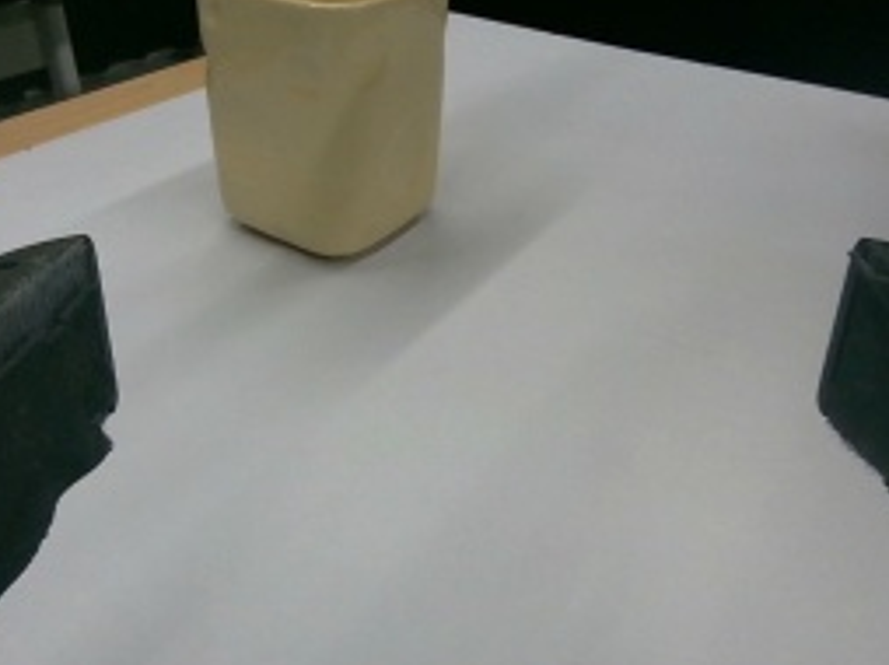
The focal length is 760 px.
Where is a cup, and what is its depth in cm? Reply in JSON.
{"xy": [320, 99], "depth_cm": 28.7}
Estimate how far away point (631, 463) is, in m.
0.242
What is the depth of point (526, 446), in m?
0.247
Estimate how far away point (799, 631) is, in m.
0.195
